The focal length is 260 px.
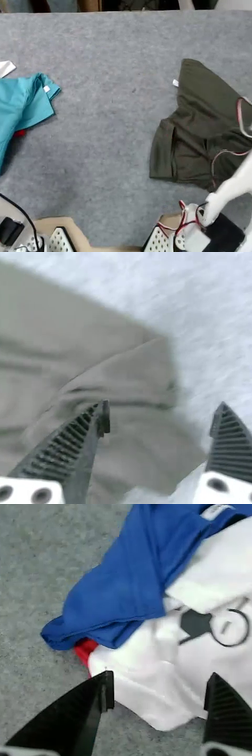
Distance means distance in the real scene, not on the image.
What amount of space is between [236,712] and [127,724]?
7.60 inches

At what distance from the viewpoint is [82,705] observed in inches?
4.01

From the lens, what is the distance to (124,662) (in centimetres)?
23.1

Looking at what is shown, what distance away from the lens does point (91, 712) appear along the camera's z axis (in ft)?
0.34

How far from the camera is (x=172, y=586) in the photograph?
22.4 cm

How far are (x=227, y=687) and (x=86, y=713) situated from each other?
60 millimetres

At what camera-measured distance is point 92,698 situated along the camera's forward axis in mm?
107

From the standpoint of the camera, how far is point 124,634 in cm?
23.3

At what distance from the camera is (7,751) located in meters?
0.07

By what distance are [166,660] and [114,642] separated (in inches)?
1.90

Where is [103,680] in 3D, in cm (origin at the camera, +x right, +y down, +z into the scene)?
(-1.0, 2.3, 12.0)

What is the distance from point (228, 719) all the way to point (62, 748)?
58 mm

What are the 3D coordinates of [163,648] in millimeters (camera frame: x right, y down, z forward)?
(33, 17, 228)

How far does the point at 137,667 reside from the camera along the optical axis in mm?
229

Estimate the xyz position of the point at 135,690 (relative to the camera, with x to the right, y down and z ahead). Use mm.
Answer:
(9, 55, 235)

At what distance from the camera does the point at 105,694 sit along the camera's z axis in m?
0.12
